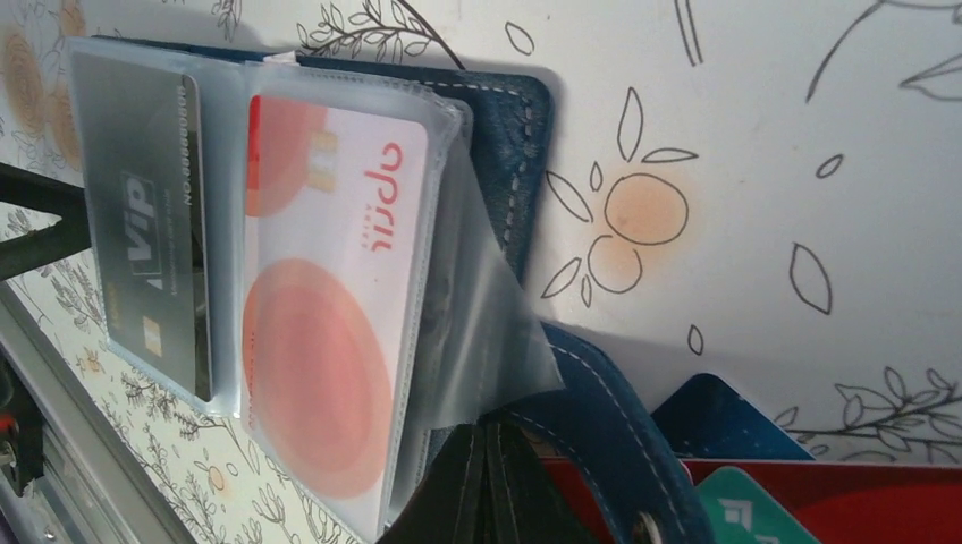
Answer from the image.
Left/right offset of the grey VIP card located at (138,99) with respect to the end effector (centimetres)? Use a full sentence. Centering the tool tip on the grey VIP card located at (138,99) calls for a sideways translation of 8.6 cm to the left.
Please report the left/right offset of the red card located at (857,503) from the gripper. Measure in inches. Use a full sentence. The sideways correction needed to align the end effector with the red card located at (857,503) is 2.0 in to the right.
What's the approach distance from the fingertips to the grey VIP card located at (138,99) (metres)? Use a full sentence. Moving straight along its axis, the tool tip reaches the level of the grey VIP card located at (138,99) after 0.048 m.
